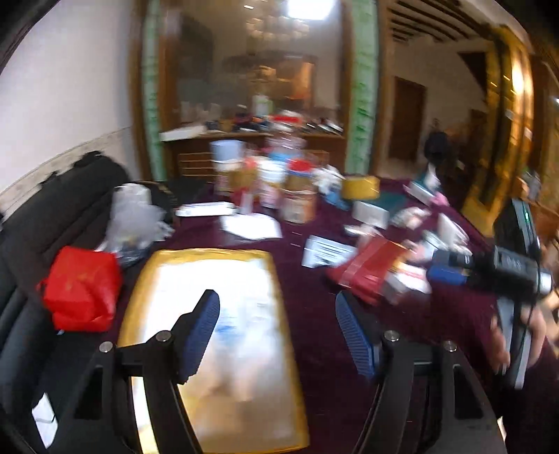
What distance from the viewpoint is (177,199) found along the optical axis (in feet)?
3.772

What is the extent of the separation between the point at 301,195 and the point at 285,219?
0.070 m

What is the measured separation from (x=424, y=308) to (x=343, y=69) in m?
1.424

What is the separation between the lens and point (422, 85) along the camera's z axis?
302.3 cm

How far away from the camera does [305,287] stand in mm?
332

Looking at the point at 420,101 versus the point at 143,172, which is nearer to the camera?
the point at 143,172

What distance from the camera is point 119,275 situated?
634mm

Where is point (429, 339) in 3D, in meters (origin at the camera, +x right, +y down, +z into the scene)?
(0.227, 0.155, 0.231)

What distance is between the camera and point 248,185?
1.576ft

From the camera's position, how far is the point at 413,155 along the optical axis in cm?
397.3

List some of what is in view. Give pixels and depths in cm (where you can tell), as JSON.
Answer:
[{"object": "bench", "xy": [321, 353], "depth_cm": 23.8}, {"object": "crumpled clear plastic bag", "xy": [134, 217]}, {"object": "yellow-rimmed tray", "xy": [283, 335], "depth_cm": 21.5}, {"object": "flat red packet", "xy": [370, 269], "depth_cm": 28.9}, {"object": "black sofa", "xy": [31, 224]}, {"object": "red bag", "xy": [83, 288]}]

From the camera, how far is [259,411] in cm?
15.1

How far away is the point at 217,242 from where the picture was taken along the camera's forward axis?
420 mm

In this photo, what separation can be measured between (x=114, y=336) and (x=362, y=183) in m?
0.594

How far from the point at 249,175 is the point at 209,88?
1.222 m

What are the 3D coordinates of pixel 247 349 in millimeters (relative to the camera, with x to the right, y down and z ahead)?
(-30, 115, 195)

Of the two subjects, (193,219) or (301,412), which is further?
(193,219)
